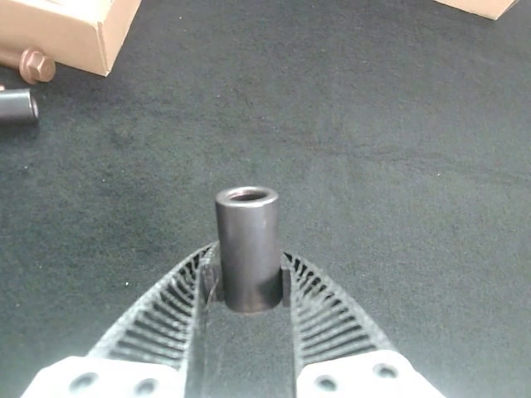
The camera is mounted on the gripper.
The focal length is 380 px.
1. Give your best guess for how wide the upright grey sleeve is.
0.7 inches.
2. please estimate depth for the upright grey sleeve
4.4 inches.
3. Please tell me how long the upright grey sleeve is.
1.5 inches.
